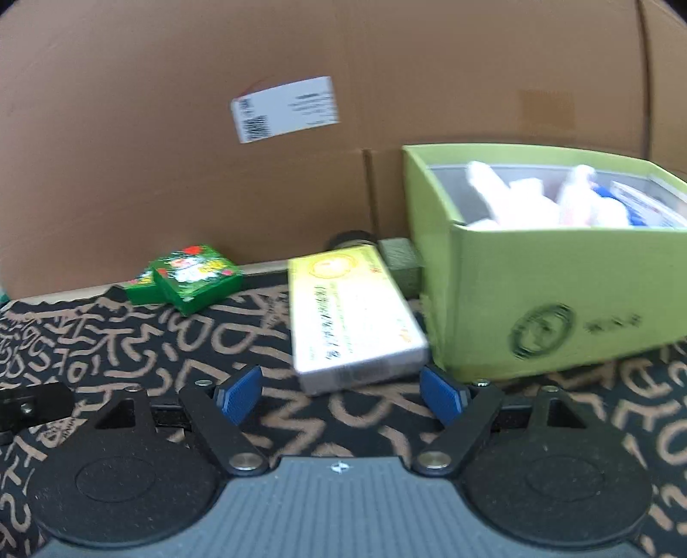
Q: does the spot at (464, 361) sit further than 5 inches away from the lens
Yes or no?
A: yes
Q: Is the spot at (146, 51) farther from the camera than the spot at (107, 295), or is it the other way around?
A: the spot at (107, 295)
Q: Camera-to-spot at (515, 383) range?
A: 6 inches
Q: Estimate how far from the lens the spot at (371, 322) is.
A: 7 inches
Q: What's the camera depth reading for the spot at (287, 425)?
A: 6 inches
